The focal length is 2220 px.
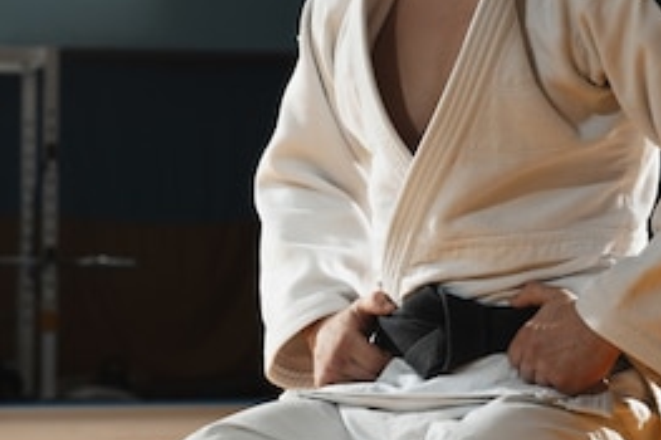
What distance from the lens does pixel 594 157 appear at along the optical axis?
2.93 meters

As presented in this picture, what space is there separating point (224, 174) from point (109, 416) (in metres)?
4.08

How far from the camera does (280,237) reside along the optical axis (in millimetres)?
3176

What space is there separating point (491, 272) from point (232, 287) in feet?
37.4

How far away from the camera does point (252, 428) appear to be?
2929 mm

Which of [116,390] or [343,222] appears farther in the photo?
[116,390]

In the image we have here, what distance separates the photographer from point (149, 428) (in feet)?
29.8

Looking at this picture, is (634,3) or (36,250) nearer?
(634,3)

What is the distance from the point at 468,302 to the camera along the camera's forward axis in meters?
2.88

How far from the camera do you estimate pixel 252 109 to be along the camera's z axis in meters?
14.3

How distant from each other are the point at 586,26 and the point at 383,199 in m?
0.38

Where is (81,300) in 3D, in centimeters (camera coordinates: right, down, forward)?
(-157, 51, 1414)

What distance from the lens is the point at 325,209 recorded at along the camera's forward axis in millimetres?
3176

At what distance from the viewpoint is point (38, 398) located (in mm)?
12930

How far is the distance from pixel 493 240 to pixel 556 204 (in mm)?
97

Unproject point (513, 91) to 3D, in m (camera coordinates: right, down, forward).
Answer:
(0.24, -0.17, 2.90)

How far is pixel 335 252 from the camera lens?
123 inches

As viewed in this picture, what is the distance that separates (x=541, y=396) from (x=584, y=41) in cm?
47

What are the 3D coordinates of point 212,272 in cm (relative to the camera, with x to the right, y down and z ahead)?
(-76, 34, 1426)

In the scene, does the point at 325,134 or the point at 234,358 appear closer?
the point at 325,134

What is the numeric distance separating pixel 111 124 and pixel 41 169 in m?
1.05
